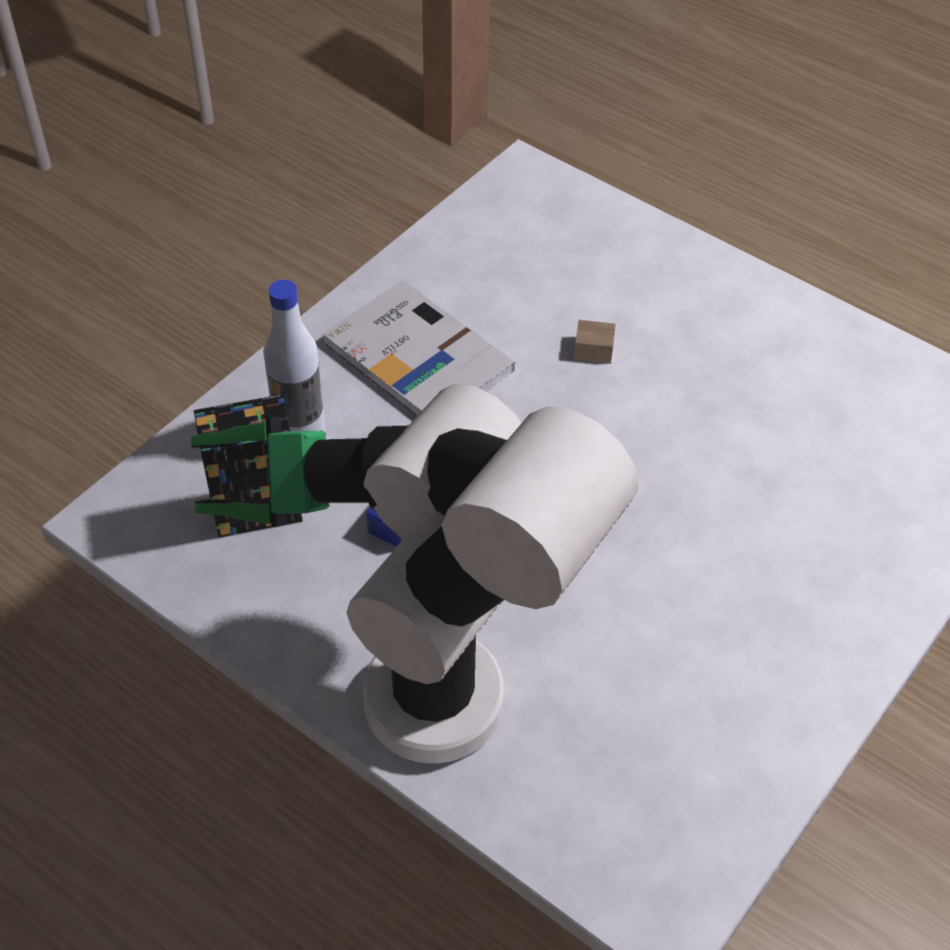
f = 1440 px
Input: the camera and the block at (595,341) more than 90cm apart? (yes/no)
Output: Yes.
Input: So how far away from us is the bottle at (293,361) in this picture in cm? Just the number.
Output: 159
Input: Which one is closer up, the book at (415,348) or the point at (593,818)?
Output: point at (593,818)
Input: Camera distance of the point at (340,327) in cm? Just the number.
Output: 181
